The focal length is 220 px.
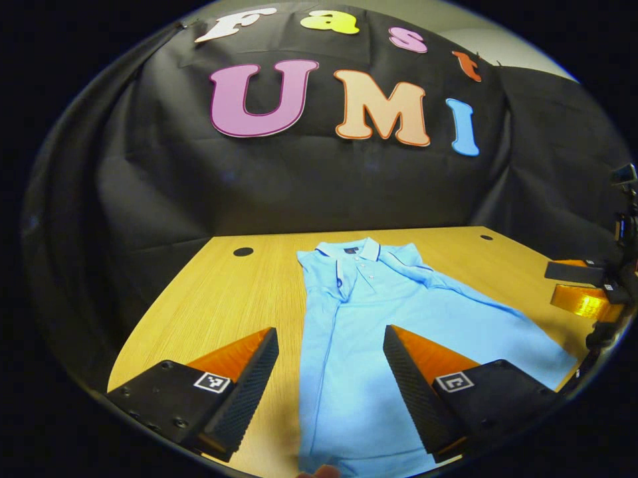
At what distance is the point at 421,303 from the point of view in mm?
301

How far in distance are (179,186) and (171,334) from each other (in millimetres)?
482

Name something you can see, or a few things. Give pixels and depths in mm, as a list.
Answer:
- light blue polo shirt (372,318): 278 mm
- wooden table (219,299): 325 mm

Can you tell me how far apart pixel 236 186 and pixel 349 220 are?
0.36 meters

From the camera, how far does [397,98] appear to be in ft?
1.68

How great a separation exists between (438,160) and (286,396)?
797 millimetres

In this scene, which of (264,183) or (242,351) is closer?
(242,351)

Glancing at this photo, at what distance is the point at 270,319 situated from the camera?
282 mm

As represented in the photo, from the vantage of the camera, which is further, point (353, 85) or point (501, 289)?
point (353, 85)

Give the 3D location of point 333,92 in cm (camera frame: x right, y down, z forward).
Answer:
(3.5, -49.4, 48.8)

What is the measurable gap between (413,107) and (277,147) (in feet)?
1.53

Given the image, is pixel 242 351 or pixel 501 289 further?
pixel 501 289

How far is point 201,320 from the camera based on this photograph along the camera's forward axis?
26.5cm

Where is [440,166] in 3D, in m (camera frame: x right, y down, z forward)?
(0.417, -0.292, 0.611)

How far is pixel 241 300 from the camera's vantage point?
12.82 inches

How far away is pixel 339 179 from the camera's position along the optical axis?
0.60 meters

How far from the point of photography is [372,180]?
610 millimetres

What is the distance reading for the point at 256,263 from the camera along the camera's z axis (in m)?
0.46
